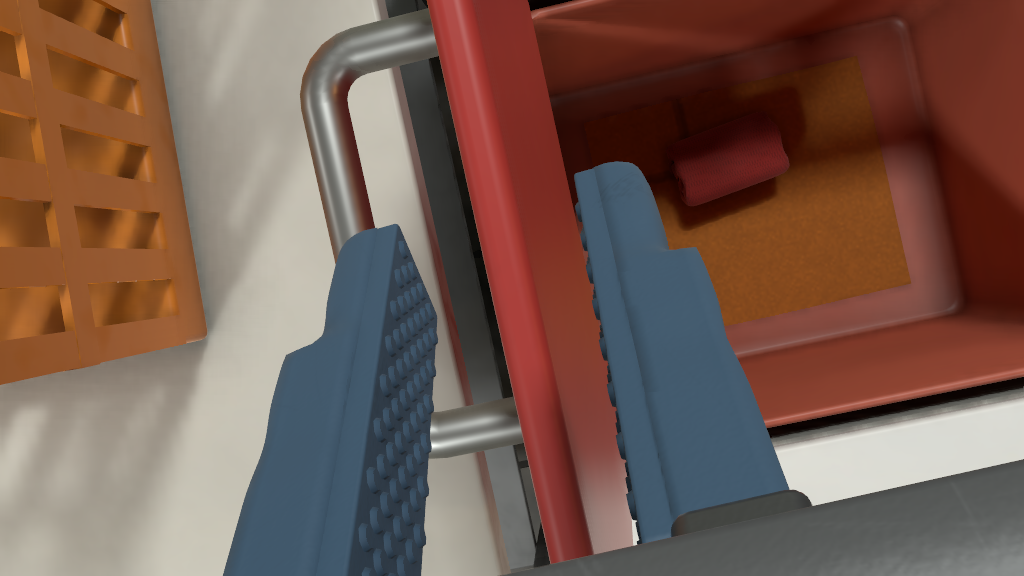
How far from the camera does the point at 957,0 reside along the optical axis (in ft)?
2.255

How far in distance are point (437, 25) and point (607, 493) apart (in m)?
0.157

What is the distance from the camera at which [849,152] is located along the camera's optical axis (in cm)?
79.6

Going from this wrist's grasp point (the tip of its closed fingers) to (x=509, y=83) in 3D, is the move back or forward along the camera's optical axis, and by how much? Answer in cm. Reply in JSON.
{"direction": "forward", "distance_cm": 10.0}

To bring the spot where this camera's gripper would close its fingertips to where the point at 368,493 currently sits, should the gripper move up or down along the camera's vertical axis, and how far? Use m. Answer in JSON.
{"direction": "down", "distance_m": 0.030}

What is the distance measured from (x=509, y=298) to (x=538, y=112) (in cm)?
18.8

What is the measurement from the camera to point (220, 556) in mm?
480

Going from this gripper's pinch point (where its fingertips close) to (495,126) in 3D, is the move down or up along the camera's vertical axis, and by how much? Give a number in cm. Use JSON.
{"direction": "up", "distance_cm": 2.8}

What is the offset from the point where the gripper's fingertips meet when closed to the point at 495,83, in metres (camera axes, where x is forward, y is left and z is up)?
(0.058, 0.002, 0.040)

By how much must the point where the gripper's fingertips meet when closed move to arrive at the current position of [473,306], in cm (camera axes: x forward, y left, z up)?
(95.6, 4.4, -2.9)

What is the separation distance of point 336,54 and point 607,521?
146 millimetres

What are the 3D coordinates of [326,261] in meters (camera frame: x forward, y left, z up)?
(0.470, 0.093, 0.013)

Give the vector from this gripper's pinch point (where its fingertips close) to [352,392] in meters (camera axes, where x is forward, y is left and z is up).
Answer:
(-0.038, 0.018, -0.020)

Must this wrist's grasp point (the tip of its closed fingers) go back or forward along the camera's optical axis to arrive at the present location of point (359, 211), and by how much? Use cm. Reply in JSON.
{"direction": "forward", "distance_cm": 8.1}

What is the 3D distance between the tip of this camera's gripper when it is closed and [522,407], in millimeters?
58

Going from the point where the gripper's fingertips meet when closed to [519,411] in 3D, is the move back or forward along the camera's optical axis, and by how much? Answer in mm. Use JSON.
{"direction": "forward", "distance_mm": 49}

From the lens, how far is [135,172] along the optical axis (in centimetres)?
44.0

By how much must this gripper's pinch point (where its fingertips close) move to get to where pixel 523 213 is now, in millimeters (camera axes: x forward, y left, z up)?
(58, -4, 10)

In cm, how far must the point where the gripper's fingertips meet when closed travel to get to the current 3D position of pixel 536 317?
5.0

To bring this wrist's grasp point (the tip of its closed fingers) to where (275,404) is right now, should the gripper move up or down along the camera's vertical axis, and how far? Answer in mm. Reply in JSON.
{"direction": "down", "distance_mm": 21}
